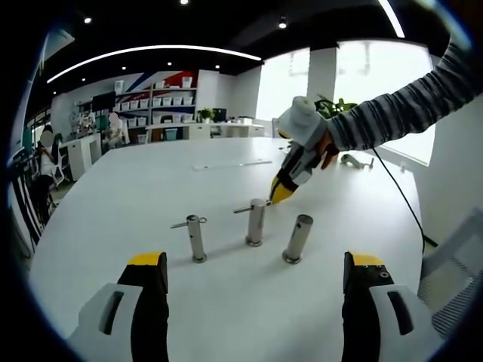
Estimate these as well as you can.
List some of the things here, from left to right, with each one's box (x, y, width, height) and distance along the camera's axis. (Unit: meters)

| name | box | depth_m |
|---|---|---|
| white storage bin | [137, 117, 9, 9] | 3.750 |
| white storage bin | [140, 99, 9, 10] | 3.642 |
| white storage bin | [182, 77, 10, 11] | 4.213 |
| white storage bin | [183, 97, 10, 9] | 4.291 |
| white storage bin | [183, 114, 10, 9] | 4.334 |
| white cabinet | [189, 124, 22, 16] | 2.768 |
| green potted plant | [198, 108, 17, 15] | 3.135 |
| green potted plant | [315, 94, 42, 25] | 0.747 |

